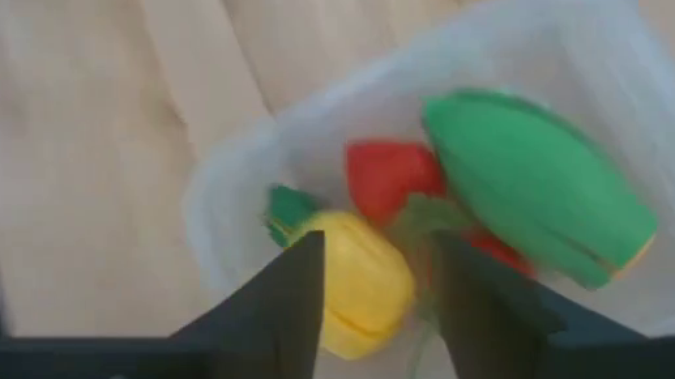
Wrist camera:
Gripper direction (vertical, image) to get away from the yellow lemon near (353, 280): up.
Toward the red strawberry near (393, 175), the yellow lemon near (353, 280) must move in the image in this vertical direction: up.
